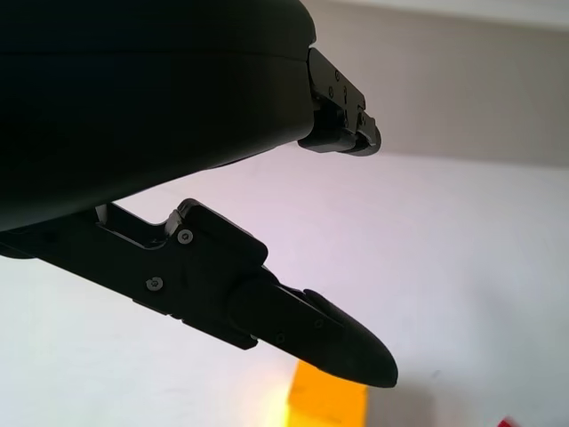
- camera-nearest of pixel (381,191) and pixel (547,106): pixel (381,191)
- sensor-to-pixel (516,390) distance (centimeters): 28.0
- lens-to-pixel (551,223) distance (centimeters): 44.5
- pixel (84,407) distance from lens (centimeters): 24.2
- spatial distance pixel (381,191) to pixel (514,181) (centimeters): 20.2
